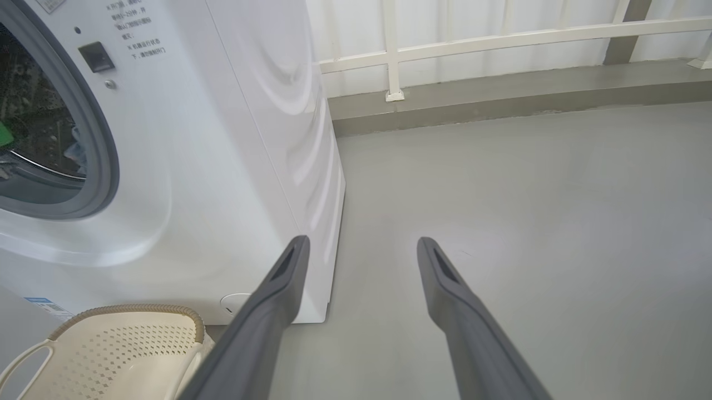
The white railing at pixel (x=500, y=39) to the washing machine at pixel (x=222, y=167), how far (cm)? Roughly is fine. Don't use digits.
Ninety-one centimetres
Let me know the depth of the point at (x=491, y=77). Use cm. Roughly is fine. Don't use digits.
Ninety-four centimetres
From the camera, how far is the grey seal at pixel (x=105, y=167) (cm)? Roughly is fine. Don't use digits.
Twenty-six centimetres
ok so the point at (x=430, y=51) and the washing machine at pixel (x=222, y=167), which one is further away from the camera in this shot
The point at (x=430, y=51)
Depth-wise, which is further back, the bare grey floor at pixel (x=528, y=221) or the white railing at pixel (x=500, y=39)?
The white railing
